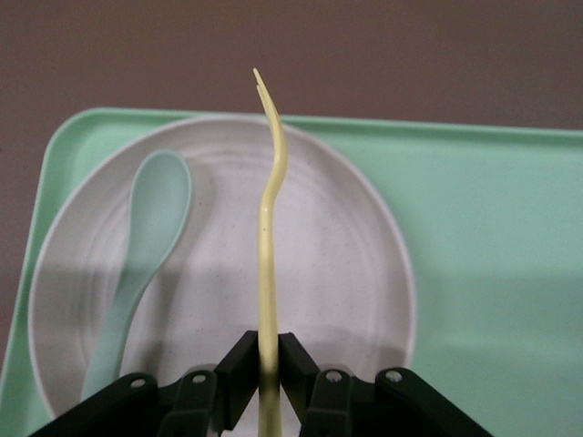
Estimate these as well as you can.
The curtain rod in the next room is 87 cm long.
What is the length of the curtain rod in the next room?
The curtain rod is 87 cm long.
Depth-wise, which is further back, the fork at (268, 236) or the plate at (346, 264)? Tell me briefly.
I think the plate.
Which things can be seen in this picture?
A tray, a plate, a spoon, a yellow utensil and a black gripper
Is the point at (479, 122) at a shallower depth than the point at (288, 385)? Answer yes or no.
no
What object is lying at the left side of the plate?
A pale blue-green spoon
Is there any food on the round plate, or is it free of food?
The round plate is free of food.
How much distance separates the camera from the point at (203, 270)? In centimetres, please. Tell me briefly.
I'd say 20.3 centimetres.
